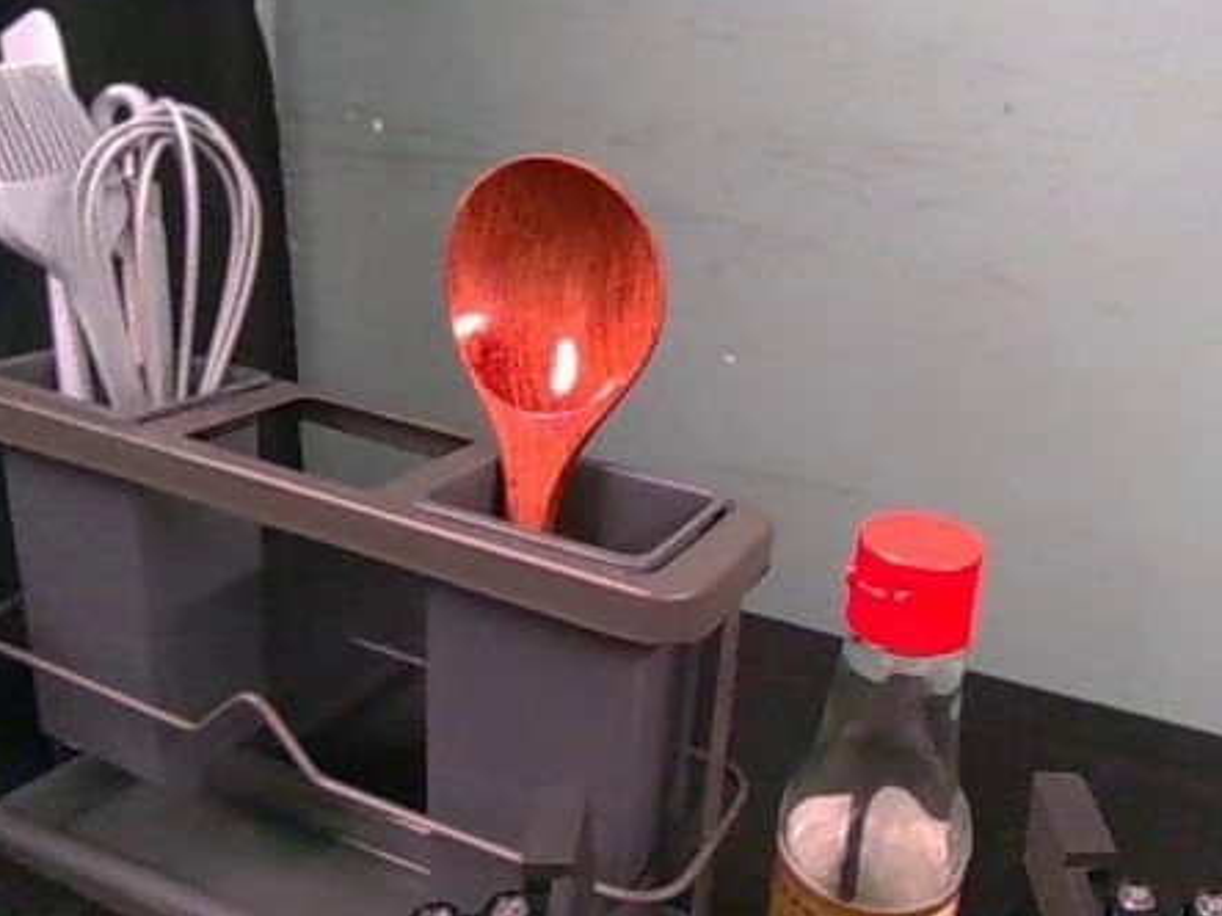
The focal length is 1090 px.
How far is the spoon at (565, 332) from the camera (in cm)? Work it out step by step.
Actual span ≈ 5.4 cm
Edge pixels: (467, 363), (662, 303)
Apparent span = sqrt((662 - 467)^2 + (363 - 303)^2) = 204 px
Depth = focal length * actual span / apparent span = 1090 * 5.4 / 204 = 28.9 cm
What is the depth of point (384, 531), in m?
0.248
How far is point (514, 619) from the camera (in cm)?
25.0
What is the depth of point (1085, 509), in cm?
78.7
